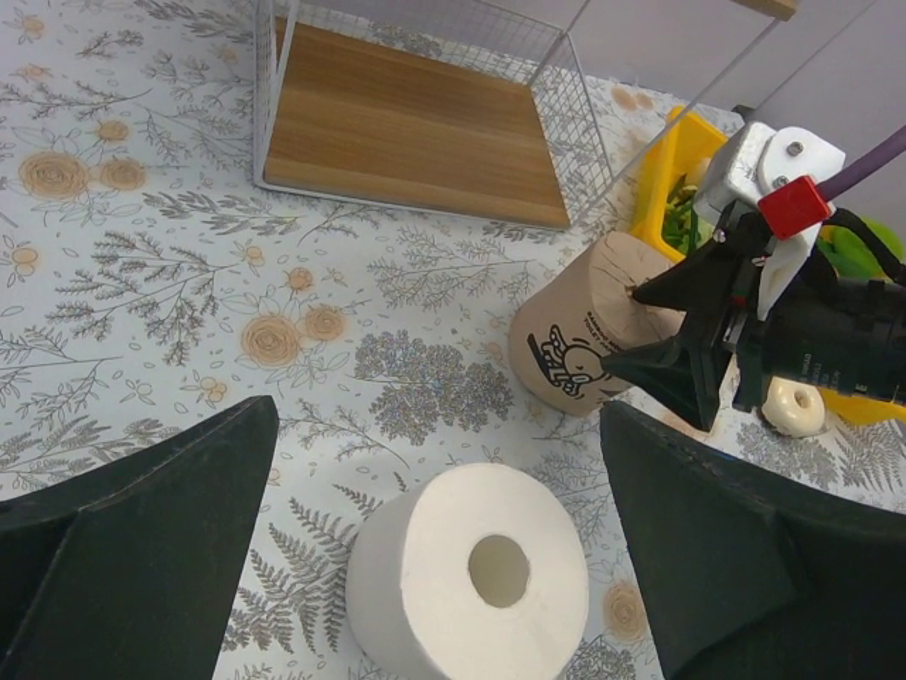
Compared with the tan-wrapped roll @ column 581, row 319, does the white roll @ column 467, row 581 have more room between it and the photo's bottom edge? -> No.
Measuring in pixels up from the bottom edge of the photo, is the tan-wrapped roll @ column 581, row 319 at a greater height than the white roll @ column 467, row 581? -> Yes.
